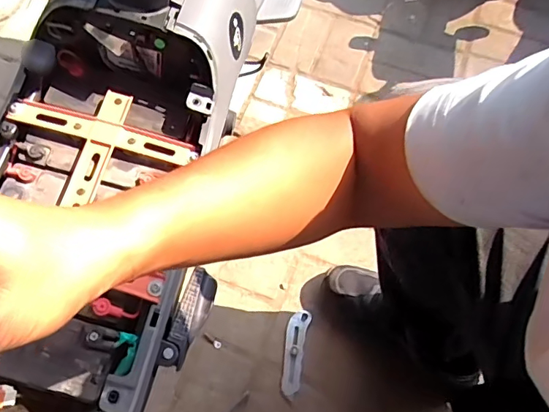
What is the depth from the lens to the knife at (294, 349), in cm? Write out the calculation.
Edge pixels: (301, 309), (286, 399)
Actual size across the view ≈ 14.5 cm
Apparent size = √((301 − 286)² + (399 − 309)²) = 91 px
Focal length ≈ 480 px
Distance = focal length × actual size / apparent size = 480 × 14.5 / 91 = 76.5 cm
